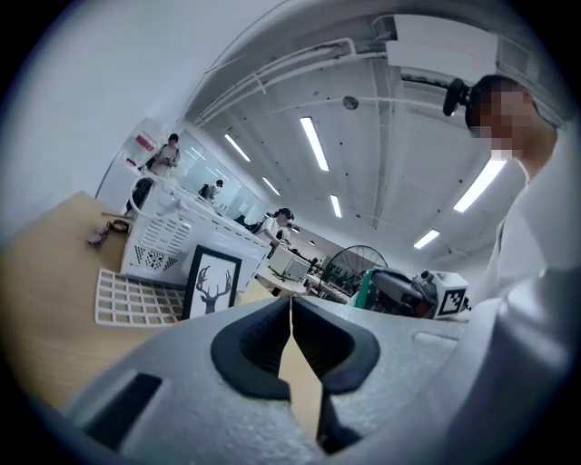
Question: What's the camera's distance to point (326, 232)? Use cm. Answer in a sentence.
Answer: The camera sees point (326, 232) at a depth of 540.1 cm.

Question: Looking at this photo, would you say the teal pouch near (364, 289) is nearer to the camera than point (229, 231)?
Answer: Yep

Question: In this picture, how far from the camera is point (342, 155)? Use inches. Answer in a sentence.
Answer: Relative to the camera, point (342, 155) sits at a depth of 123.5 in.

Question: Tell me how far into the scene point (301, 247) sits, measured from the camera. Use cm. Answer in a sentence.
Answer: The depth of point (301, 247) is 572.2 cm.

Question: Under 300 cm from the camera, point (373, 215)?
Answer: Nope

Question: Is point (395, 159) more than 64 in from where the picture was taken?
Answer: Yep

